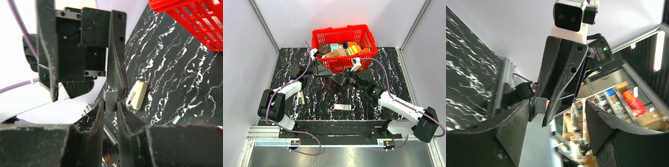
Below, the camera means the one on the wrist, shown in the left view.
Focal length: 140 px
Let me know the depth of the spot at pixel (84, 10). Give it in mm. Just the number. 176
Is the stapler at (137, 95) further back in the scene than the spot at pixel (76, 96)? Yes.
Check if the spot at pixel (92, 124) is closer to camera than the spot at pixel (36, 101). Yes.
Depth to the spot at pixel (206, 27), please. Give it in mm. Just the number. 274
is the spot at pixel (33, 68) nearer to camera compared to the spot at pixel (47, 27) No.
